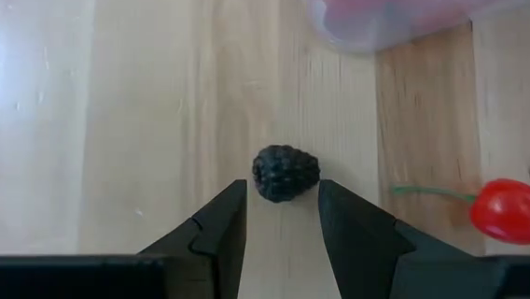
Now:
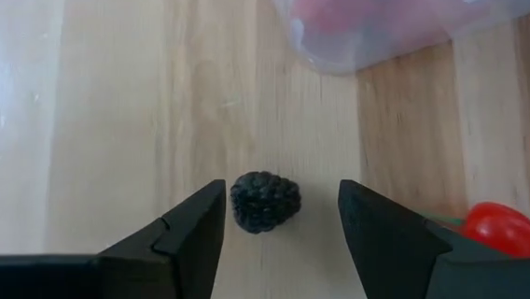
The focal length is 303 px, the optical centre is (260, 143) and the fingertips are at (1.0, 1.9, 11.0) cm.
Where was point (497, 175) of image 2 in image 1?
[513, 153]
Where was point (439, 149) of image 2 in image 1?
[455, 127]
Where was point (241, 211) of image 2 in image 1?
[263, 182]
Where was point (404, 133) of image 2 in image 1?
[420, 112]
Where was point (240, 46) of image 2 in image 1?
[263, 28]
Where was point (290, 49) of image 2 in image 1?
[312, 30]
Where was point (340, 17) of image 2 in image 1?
out of view
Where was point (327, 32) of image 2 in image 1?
[349, 13]
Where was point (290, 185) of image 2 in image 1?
[310, 159]
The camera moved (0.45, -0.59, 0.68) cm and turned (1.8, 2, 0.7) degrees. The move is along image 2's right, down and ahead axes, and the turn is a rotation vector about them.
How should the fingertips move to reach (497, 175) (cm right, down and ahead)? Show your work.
Match in image 1: (513, 153)
Lens distortion: small
Without the rotation = (513, 153) rotated by (-1.8, -2, -0.7) degrees = (496, 159)
Disparity in y = 159 - 175 = -16 px
Pixels from centre = 159 - 143 = 16 px
Depth = (focal length · move down - pixels from centre · move ahead) / disparity = (303 · (-0.59) - 16 · 0.68) / (-16) = (-178.77 - 10.88) / (-16) = -189.65 / (-16) = 11.9 cm
Right of the camera = (x - centre x) · depth / focal length = (497 - 260) · 11.9 / 303 = 9.3 cm
Down from the camera = (y - centre y) · depth / focal length = (175 - 143) · 11.9 / 303 = 1.3 cm
Offset = (right, down, depth) - fingertips = (9.3, 1.3, 11.9) - (1.0, 1.9, 11.0) = (8.3, -0.6, 0.9) cm
Would closing now pinch that exact spot? no
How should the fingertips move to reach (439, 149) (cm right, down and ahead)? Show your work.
Match in image 1: (455, 127)
Lens distortion: small
Without the rotation = (455, 127) rotated by (-1.8, -2, -0.7) degrees = (440, 135)
Disparity in y = 135 - 149 = -14 px
Pixels from centre = 135 - 143 = -8 px
Depth = (focal length · move down - pixels from centre · move ahead) / disparity = (303 · (-0.59) - (-8) · 0.68) / (-14) = (-178.77 - (-5.44)) / (-14) = -173.33 / (-14) = 12.4 cm
Right of the camera = (x - centre x) · depth / focal length = (439 - 260) · 12.4 / 303 = 7.3 cm
Down from the camera = (y - centre y) · depth / focal length = (149 - 143) · 12.4 / 303 = 0.2 cm
Offset = (right, down, depth) - fingertips = (7.3, 0.2, 12.4) - (1.0, 1.9, 11.0) = (6.3, -1.7, 1.4) cm
Would closing now pinch that exact spot? no
